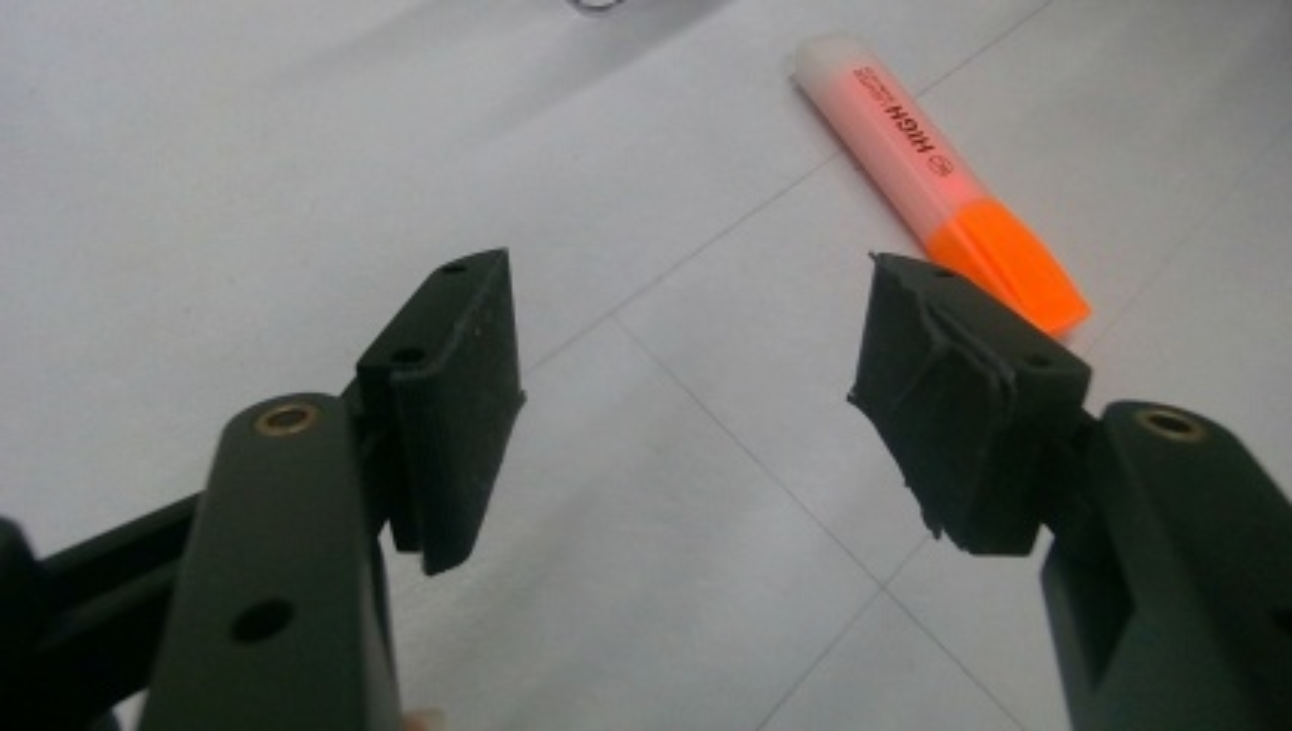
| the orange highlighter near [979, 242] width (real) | 0.024 m |
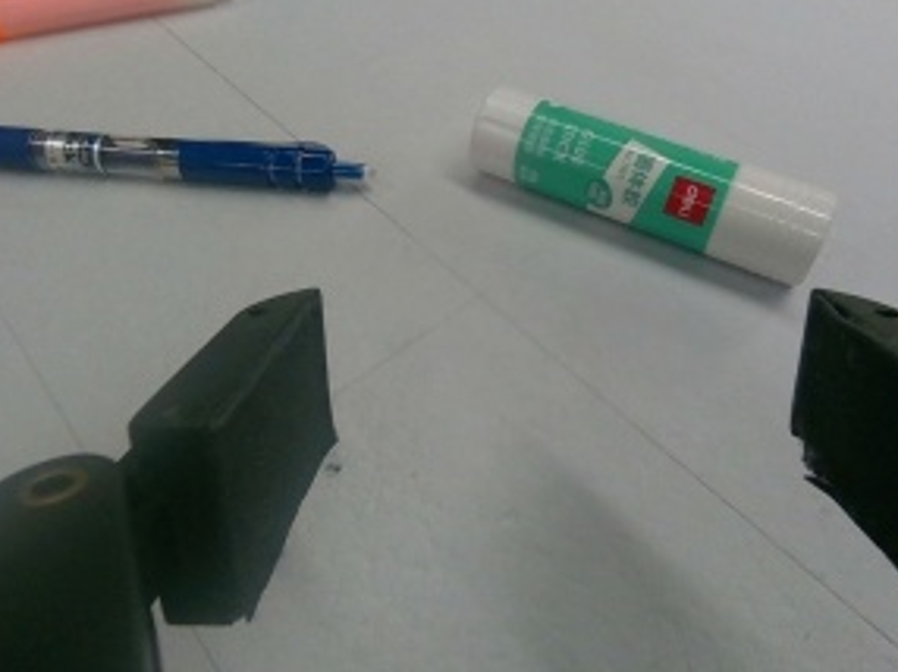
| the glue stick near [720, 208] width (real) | 0.025 m |
